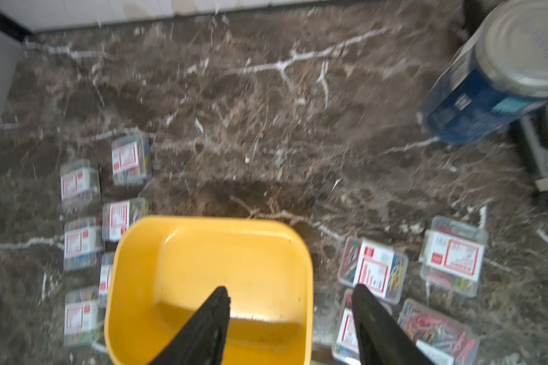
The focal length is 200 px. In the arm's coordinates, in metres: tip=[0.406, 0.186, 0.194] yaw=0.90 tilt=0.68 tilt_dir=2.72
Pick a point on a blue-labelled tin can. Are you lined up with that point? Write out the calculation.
Blue-labelled tin can: at (492, 95)
Where the gripper would land if lowered vertically: (318, 250)
Gap right in the image ≈ 0.157 m
Gap up in the image ≈ 0.134 m
Image right, in the arm's axes = (cos(yaw), sin(yaw)) = (cos(0.90), sin(0.90)) = (0.622, 0.783)
Image up, in the arm's axes = (-sin(yaw), cos(yaw)) = (-0.783, 0.622)
Move = gap right × image right + gap up × image up = 0.157 × (0.622, 0.783) + 0.134 × (-0.783, 0.622) = (-0.007, 0.206) m
Goal = tip + move = (0.406, 0.186) + (-0.007, 0.206) = (0.399, 0.392) m
Length of the move = √((-0.007)² + 0.206²) = 0.206 m
Lined up (within 0.02 m)? 0.206 ≥ 0.02, so no
